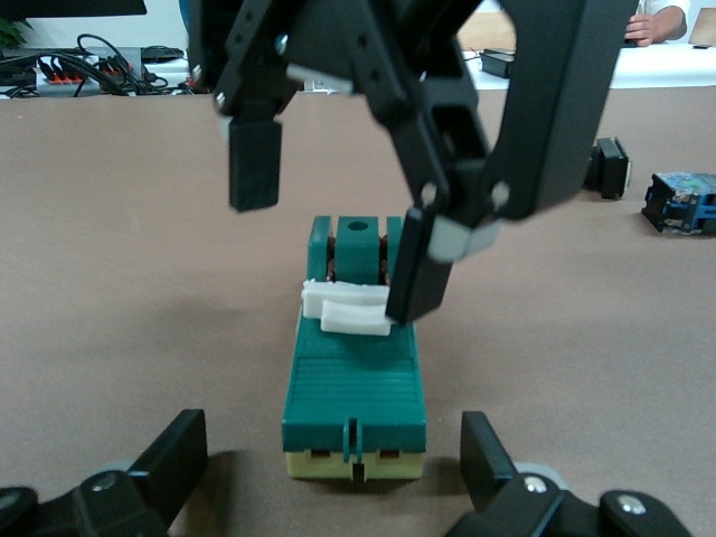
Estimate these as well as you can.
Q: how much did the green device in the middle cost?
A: i can't tell what it cost from a photo.
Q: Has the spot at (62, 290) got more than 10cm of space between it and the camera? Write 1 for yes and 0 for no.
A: 1
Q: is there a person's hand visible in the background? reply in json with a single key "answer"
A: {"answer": "yes"}
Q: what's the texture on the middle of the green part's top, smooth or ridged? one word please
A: ridged
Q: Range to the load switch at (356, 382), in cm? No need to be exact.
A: 14cm
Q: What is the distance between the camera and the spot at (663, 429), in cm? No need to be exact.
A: 16cm
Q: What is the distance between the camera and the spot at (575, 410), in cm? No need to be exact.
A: 17cm
